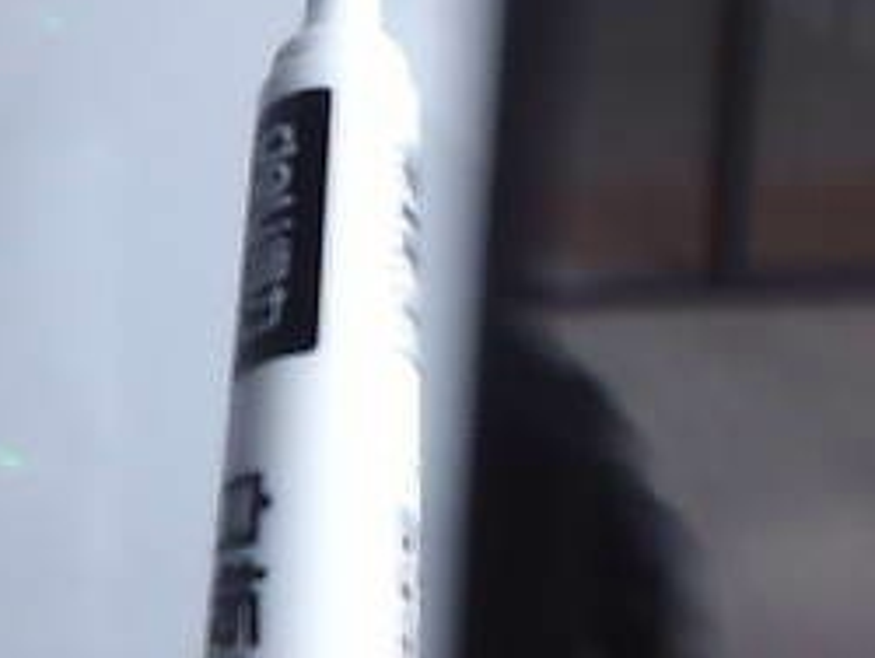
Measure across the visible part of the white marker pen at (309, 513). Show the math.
Physical span: about 1.3 cm
Edge pixels: (221, 505), (413, 524)
Span in the image = sqrt((413 - 221)^2 + (524 - 505)^2) = 193 px
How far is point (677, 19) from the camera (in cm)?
289.2
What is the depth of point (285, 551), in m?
0.10
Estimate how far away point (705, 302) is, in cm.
306.5
